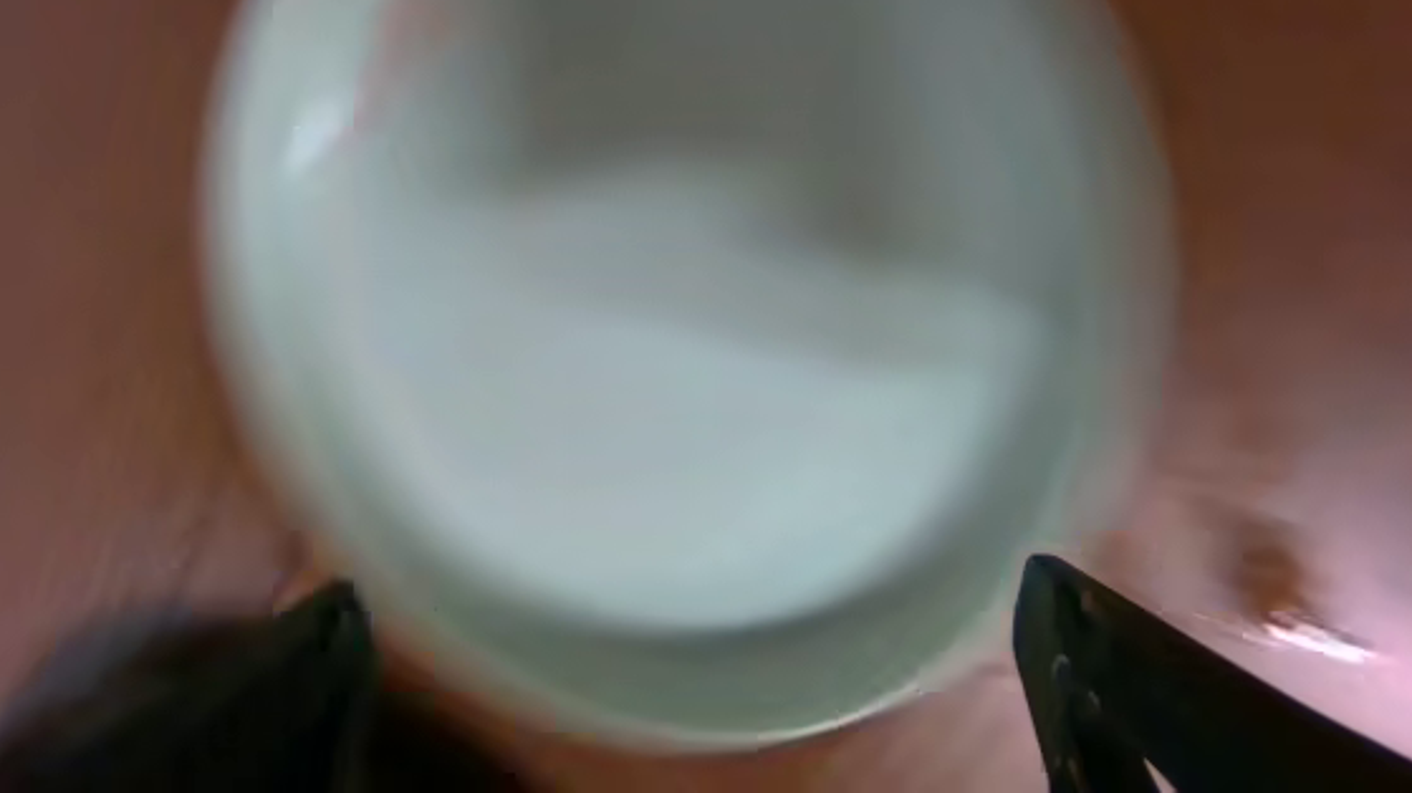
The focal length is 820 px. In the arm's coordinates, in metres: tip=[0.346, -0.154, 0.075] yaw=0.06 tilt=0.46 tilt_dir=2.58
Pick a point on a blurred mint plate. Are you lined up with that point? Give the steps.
Blurred mint plate: pixel (678, 286)
Going straight down, the gripper lands at: (820, 442)
Offset right in the image ≈ -0.031 m
Offset up in the image ≈ 0.031 m
Image right, in the arm's axes = (cos(yaw), sin(yaw)) = (cos(0.06), sin(0.06)) = (0.998, 0.060)
Image up, in the arm's axes = (-sin(yaw), cos(yaw)) = (-0.060, 0.998)
Move = offset right × image right + offset up × image up = -0.031 × (0.998, 0.060) + 0.031 × (-0.060, 0.998) = (-0.033, 0.029) m
Goal = tip + move = (0.346, -0.154) + (-0.033, 0.029) = (0.313, -0.125) m
Distance to move = √((-0.033)² + 0.029²) = 0.044 m
Lined up (within 0.02 m)? 0.044 ≥ 0.02, so no
